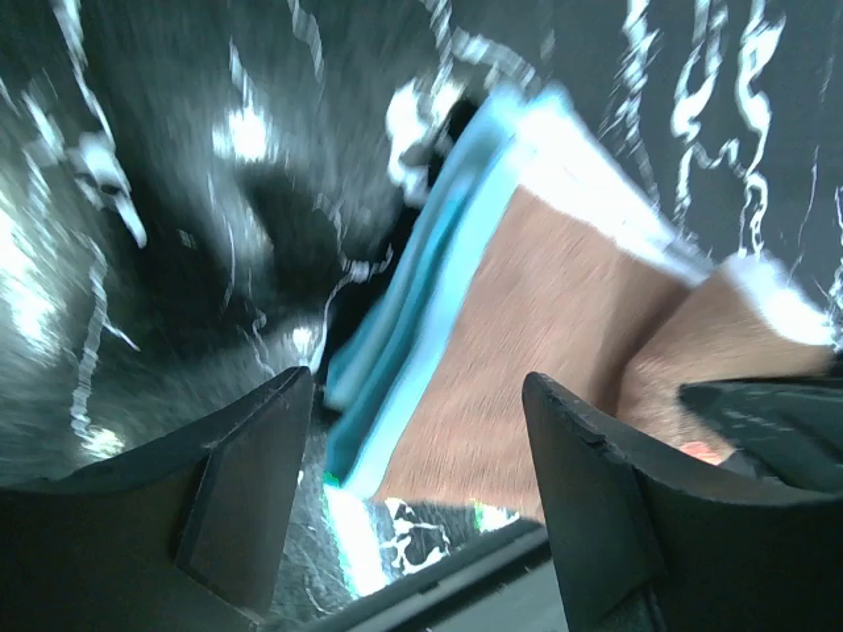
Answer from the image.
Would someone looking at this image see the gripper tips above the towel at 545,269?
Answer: No
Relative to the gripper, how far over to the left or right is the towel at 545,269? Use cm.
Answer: Right: 4.5 centimetres
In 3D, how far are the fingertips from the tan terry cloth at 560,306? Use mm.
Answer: ~71 millimetres
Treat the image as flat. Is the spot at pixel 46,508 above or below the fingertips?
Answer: Below
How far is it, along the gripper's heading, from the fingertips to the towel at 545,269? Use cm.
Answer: ~5.1 centimetres
